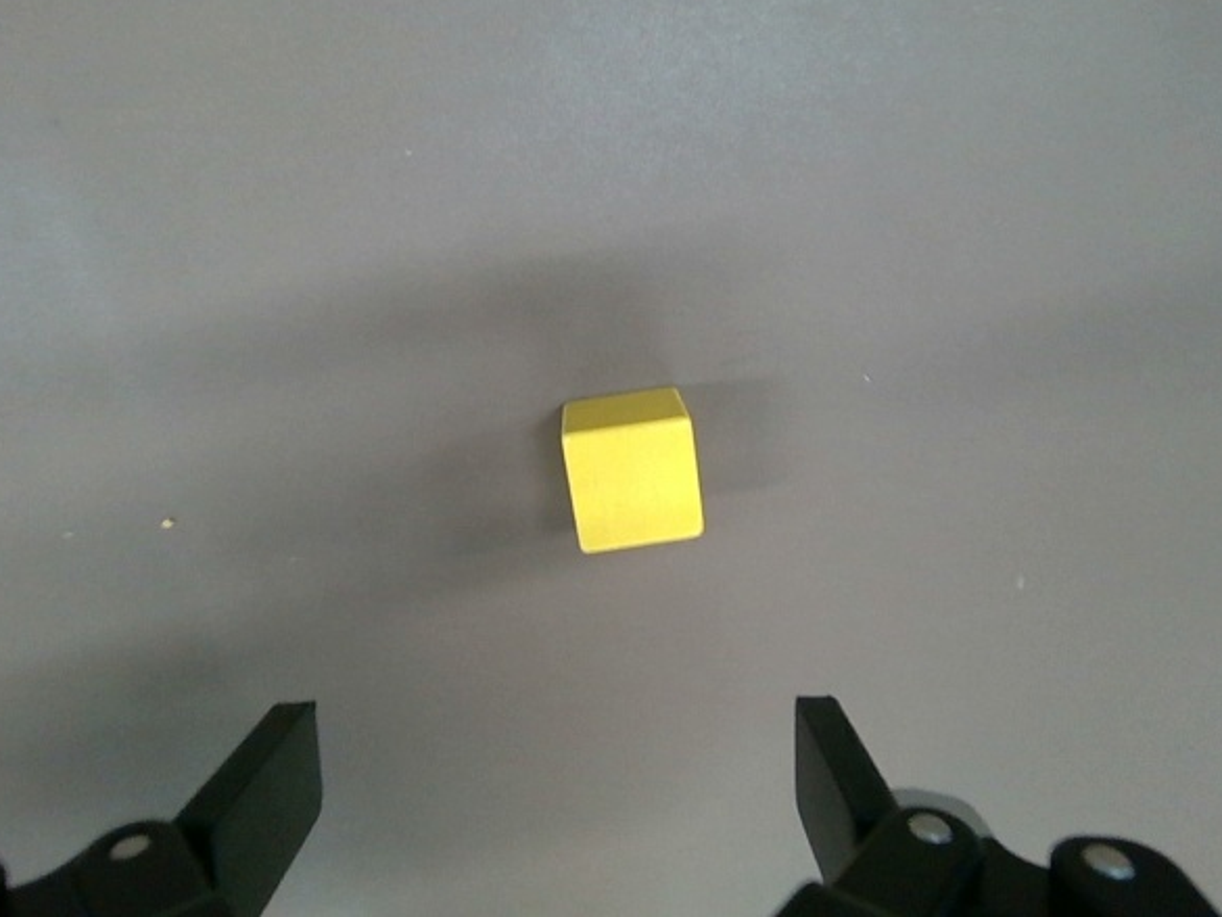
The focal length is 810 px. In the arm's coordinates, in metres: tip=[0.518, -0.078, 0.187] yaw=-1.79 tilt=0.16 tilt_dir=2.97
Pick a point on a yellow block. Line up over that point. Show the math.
Yellow block: at (631, 458)
Going straight down, the gripper lands at: (574, 471)
Offset right in the picture ≈ 0.021 m
Offset up in the picture ≈ 0.005 m
Picture right, in the arm's axes = (cos(yaw), sin(yaw)) = (cos(-1.79), sin(-1.79)) = (-0.217, -0.976)
Picture up, in the arm's axes = (-sin(yaw), cos(yaw)) = (0.976, -0.217)
Move = offset right · picture right + offset up · picture up = 0.021 · (-0.217, -0.976) + 0.005 · (0.976, -0.217) = (0.000, -0.022) m
Goal = tip + move = (0.518, -0.078) + (0.000, -0.022) = (0.518, -0.100) m
Distance to move = √(0.000² + (-0.022)²) = 0.022 m
Lined up to begin with (within 0.02 m)? 0.022 ≥ 0.02, so no
